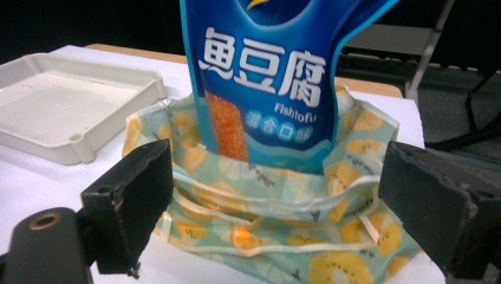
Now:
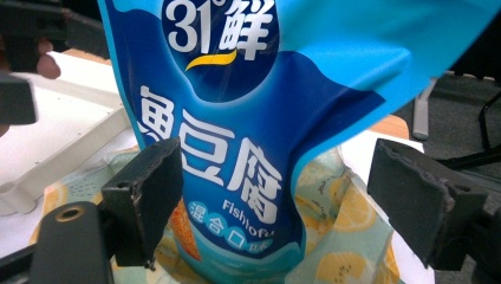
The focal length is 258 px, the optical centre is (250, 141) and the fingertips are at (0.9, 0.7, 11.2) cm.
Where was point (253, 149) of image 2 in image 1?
[300, 56]
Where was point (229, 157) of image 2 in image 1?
[280, 70]
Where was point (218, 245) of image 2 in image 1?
[268, 145]
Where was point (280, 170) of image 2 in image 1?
[324, 56]
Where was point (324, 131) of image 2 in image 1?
[354, 22]
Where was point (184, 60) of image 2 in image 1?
[247, 1]
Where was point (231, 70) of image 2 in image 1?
[284, 0]
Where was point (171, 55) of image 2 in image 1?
[237, 0]
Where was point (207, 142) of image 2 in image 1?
[264, 59]
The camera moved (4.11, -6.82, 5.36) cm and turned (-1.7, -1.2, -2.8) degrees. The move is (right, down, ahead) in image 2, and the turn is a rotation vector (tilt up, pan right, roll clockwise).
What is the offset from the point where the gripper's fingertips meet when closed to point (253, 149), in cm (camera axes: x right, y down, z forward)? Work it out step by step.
In image 1: (300, 56)
Lens distortion: small
With the camera's turn undone = (300, 56) rotated by (1.7, 1.2, 2.8) degrees = (311, 50)
Disparity in y = 50 − 149 = -99 px
Pixels from centre = 50 − 141 = -91 px
Depth = (focal length × move down − pixels from centre × move ahead) / disparity = (258 × (-6.82) − (-91) × 5.36) / (-99) = (-1759.56 − (-487.76)) / (-99) = -1271.8 / (-99) = 12.8 cm
Right of the camera = (x − centre x) × depth / focal length = (253 − 250) × 12.8 / 258 = 0.1 cm
Down from the camera = (y − centre y) × depth / focal length = (149 − 141) × 12.8 / 258 = 0.4 cm
Offset = (right, down, depth) − fingertips = (0.1, 0.4, 12.8) − (0.9, 0.7, 11.2) = (-0.8, -0.3, 1.6) cm
Is that point where the fingertips would close? no
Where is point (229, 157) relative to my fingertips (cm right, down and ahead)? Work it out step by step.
In image 1: (280, 70)
Lens distortion: small
With the camera's turn undone = (280, 70) rotated by (1.7, 1.2, 2.8) degrees = (289, 63)
Disparity in y = 63 − 157 = -94 px
Pixels from centre = 63 − 141 = -78 px
Depth = (focal length × move down − pixels from centre × move ahead) / disparity = (258 × (-6.82) − (-78) × 5.36) / (-94) = (-1759.56 − (-418.08)) / (-94) = -1341.48 / (-94) = 14.3 cm
Right of the camera = (x − centre x) × depth / focal length = (229 − 250) × 14.3 / 258 = -1.2 cm
Down from the camera = (y − centre y) × depth / focal length = (157 − 141) × 14.3 / 258 = 0.9 cm
Offset = (right, down, depth) − fingertips = (-1.2, 0.9, 14.3) − (0.9, 0.7, 11.2) = (-2.1, 0.2, 3.1) cm
Is that point where the fingertips would close? no
